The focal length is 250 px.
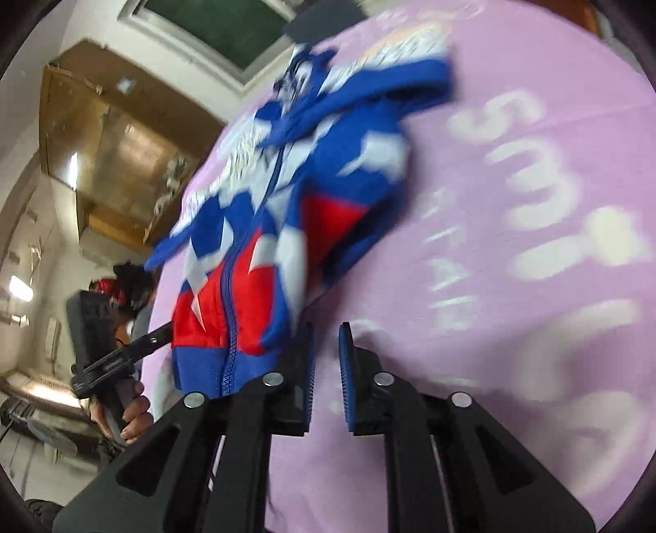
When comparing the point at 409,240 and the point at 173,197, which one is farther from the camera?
the point at 173,197

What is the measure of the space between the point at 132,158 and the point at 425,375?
88.92 inches

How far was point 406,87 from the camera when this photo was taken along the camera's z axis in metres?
0.164

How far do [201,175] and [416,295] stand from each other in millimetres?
637

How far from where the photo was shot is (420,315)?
114mm

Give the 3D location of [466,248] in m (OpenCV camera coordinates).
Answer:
(0.069, -0.010, 0.109)

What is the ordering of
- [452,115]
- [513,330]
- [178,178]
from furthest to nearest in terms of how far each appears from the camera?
[178,178], [452,115], [513,330]

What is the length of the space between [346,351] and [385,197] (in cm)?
9.7

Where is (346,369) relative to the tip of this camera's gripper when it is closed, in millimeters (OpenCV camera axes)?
(6, -2, -47)

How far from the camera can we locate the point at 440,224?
0.404ft

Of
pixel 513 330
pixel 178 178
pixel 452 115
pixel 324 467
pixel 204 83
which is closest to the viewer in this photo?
pixel 513 330

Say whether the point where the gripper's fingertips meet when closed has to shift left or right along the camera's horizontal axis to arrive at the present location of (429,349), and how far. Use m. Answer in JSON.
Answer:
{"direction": "right", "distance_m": 0.046}

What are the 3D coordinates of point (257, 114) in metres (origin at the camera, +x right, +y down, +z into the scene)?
(-0.122, -0.276, 0.378)

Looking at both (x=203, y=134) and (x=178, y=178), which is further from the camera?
(x=178, y=178)

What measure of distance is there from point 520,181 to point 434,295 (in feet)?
0.260

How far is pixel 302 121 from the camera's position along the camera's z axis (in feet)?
0.753

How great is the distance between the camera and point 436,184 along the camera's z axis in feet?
0.437

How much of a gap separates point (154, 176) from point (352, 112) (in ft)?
7.146

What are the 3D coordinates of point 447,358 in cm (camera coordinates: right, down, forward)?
(5.4, 3.9, 9.7)

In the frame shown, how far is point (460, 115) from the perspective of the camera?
0.448 ft

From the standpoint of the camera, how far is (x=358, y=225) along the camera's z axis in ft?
0.502

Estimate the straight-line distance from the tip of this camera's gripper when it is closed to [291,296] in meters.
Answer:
0.029

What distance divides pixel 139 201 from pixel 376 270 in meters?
2.315

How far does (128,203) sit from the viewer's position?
162.8 centimetres

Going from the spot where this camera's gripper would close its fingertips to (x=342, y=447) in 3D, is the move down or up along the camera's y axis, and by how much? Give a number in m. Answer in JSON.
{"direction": "down", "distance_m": 0.059}

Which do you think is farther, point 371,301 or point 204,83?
point 204,83

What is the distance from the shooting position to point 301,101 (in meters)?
0.305
